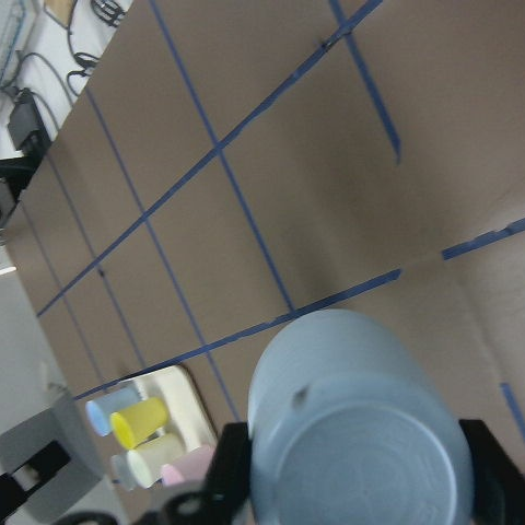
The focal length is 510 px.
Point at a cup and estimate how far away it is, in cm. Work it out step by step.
Pixel: (136, 421)
Edges: (114, 434), (167, 411)
Span in pixels = sqrt((167 - 114)**2 + (434 - 411)**2) = 58 px
Physical span ~ 10.7 cm
Distance = focal length * physical span / span in pixels = 510 * 10.7 / 58 = 94.1 cm
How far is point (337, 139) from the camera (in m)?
0.54
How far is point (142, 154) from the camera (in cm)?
78.5
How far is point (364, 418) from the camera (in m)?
0.13
